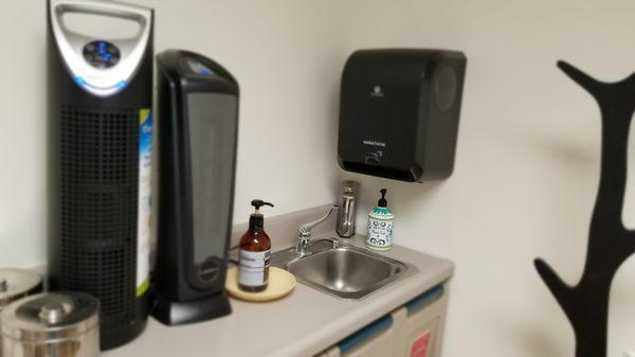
The stainless steel sink at [342, 269] lies at roughly 2.00 m from the camera.
Taking its longest dimension, the air purifier vent grille at [101, 208] measures about 0.42 m.
From the stainless steel sink at [342, 269] to the paper towel dispenser at [400, 112] it is 0.54 m.
Side to side, the width of the paper towel dispenser at [400, 112] is about 0.34 m.
As for the paper towel dispenser at [400, 112] and the air purifier vent grille at [101, 208], the farther away is the paper towel dispenser.
In reality, the air purifier vent grille at [101, 208] is 0.14 m wide.
Of the decorative soap bottle at [254, 252] and the blue and white soap dispenser at [380, 225], the one with the larger depth is the blue and white soap dispenser.
To fit around the decorative soap bottle at [254, 252], the fingers should spread 0.07 m.
